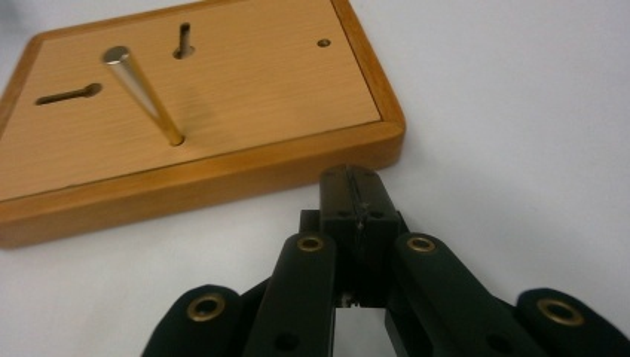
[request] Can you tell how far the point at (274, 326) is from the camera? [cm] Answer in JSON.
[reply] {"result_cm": 4.3}
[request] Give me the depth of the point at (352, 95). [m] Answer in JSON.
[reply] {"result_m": 0.129}
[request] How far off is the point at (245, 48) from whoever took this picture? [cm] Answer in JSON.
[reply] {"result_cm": 15.0}
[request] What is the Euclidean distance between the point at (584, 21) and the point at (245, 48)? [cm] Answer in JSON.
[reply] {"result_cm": 17.9}
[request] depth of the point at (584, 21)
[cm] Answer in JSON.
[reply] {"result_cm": 17.1}
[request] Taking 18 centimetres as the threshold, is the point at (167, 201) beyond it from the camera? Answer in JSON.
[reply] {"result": false}
